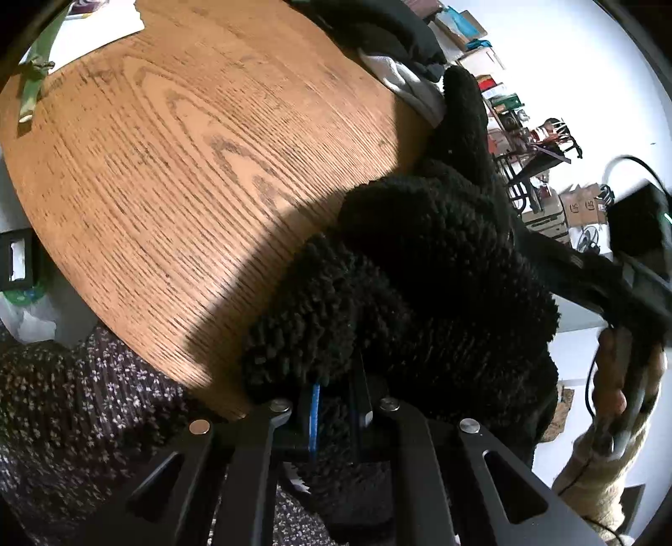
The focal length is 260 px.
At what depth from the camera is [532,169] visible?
1.435 metres

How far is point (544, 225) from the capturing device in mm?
1980

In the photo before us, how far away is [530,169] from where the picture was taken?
4.773ft

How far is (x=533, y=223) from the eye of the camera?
2050mm

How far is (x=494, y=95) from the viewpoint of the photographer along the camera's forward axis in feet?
4.710

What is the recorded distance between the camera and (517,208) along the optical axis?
6.083 feet

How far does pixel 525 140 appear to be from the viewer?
1.327 metres

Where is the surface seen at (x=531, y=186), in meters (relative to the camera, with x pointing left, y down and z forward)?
(-1.772, -0.902, 1.671)

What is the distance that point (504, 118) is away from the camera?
154.6 cm
